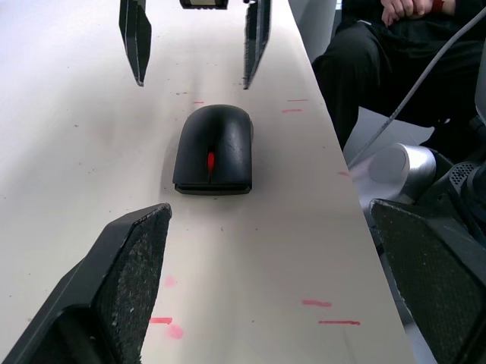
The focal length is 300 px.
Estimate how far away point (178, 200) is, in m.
0.23
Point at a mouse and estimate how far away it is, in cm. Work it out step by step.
Position in the image: (213, 159)
Edges: (177, 149), (250, 150)
Apparent span = sqrt((250 - 177)^2 + (150 - 149)^2) = 73 px
Real span: about 5.7 cm
Distance from the camera = focal length * real span / apparent span = 300 * 5.7 / 73 = 23.4 cm
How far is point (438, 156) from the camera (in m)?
0.40
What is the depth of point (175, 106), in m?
0.31
